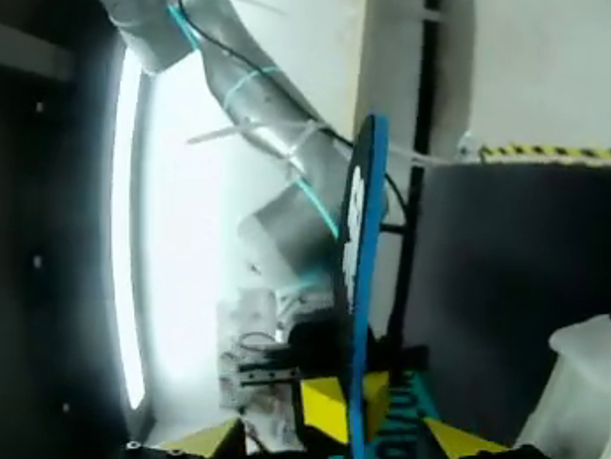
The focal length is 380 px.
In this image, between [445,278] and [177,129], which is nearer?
[445,278]

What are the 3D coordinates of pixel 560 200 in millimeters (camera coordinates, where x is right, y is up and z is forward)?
(261, 39, 321)

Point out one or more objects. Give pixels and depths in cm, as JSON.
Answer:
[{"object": "insole", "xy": [362, 272], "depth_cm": 12.9}]

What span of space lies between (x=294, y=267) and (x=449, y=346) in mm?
326

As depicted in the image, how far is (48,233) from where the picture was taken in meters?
2.679

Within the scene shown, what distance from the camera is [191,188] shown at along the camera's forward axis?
3.065 metres

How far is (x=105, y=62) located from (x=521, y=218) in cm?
336.8

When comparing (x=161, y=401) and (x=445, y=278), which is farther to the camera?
(x=161, y=401)

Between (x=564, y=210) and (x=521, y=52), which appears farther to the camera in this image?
(x=521, y=52)

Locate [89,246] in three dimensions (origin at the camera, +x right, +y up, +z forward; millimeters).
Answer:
(-1944, -88, 2953)

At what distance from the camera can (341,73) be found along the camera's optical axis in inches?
113.23

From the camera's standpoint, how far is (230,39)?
1.503 feet

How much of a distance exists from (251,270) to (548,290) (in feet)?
9.587

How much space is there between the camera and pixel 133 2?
0.396m

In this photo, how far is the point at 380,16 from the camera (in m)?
2.794

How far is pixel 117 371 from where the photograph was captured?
298.4 cm

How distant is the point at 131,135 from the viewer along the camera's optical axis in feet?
8.793

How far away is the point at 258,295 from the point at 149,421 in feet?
7.006
